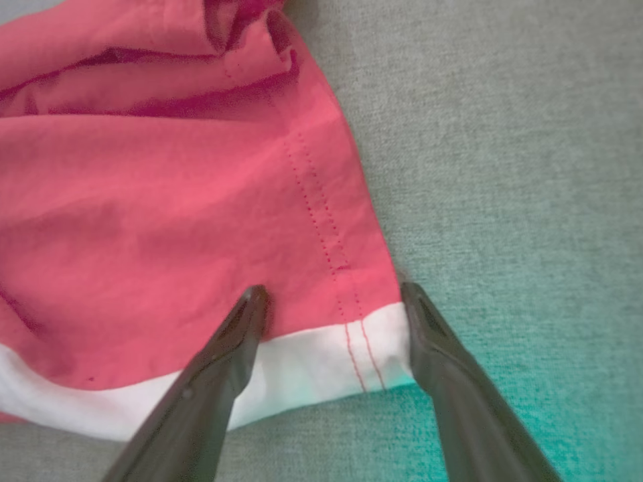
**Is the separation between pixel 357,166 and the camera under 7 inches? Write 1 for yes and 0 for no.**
1

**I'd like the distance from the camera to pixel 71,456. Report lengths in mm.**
roughly 117 millimetres

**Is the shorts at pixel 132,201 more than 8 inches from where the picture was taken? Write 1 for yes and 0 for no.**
0

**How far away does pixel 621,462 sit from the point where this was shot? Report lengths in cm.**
roughly 7 centimetres

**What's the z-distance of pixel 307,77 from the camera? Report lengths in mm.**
roughly 123 millimetres

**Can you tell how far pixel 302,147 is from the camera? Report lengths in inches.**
roughly 4 inches

